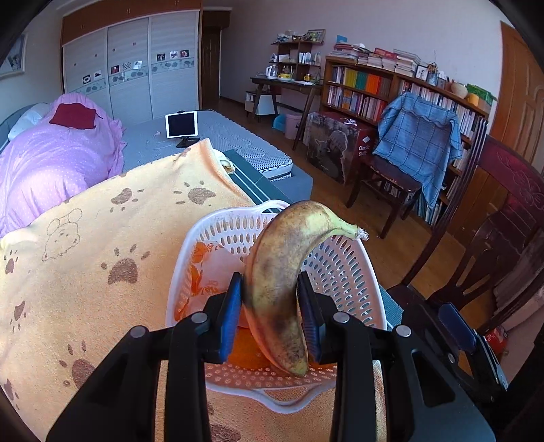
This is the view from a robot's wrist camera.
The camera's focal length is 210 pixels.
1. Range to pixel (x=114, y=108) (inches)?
Looks like 89.4 in.
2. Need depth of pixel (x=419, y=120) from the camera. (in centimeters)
Somewhere near 105.4 cm.
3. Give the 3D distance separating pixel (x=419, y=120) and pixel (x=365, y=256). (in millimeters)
Roughly 1501 mm in a straight line.
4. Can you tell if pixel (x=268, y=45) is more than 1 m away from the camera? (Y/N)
Y
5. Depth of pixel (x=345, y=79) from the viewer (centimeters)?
164.4 cm.
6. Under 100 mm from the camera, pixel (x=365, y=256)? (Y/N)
N
